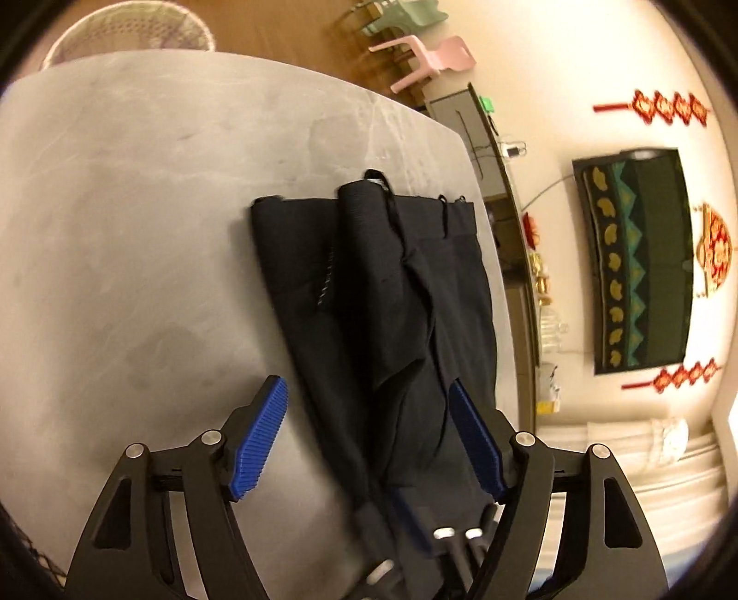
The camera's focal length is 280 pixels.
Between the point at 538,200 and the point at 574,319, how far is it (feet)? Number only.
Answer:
3
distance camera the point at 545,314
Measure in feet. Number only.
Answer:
5
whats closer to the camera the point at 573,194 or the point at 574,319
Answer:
point at 573,194
